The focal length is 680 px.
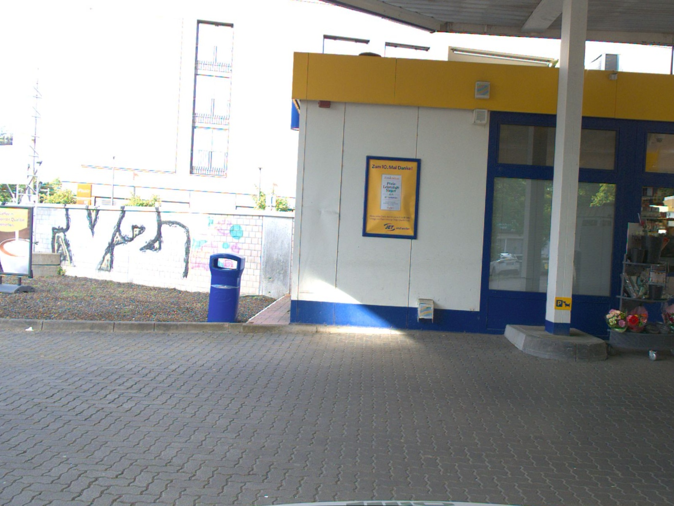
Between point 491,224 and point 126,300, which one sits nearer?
point 491,224

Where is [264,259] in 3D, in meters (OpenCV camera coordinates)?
(-1.50, 0.13, 14.20)

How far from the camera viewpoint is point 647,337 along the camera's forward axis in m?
7.97

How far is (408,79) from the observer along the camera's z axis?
9103mm

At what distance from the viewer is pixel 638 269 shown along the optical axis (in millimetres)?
8371

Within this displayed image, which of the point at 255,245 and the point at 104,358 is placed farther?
the point at 255,245

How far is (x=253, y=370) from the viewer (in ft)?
23.2

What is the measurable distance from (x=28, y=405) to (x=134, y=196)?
112 feet

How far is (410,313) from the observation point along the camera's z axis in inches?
363

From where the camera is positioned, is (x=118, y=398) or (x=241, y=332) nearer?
(x=118, y=398)

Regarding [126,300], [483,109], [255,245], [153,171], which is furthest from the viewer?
[153,171]

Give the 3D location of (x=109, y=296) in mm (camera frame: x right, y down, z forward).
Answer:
(-4233, 775, 12855)

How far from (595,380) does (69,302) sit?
8.38 meters

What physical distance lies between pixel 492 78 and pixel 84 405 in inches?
250

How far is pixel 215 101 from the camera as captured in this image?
40.0 meters

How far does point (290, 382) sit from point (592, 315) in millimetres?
4775

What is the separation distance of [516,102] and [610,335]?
129 inches

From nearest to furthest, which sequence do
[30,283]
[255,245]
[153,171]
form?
[255,245] < [30,283] < [153,171]

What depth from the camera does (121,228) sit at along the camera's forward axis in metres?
17.0

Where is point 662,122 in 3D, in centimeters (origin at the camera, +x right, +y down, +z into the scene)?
(444, -169, 909)

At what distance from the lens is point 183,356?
7653 millimetres

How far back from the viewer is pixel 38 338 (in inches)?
350

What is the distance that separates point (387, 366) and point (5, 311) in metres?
6.25
